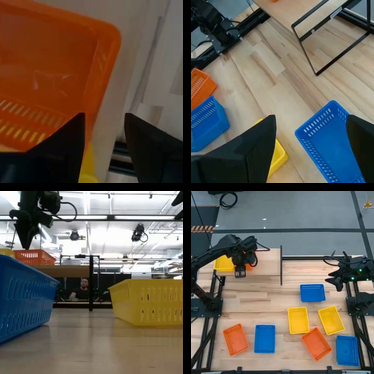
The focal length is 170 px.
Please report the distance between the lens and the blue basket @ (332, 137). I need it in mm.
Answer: 378
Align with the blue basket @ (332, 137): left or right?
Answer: right
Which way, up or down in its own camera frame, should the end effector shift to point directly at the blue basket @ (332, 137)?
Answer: down
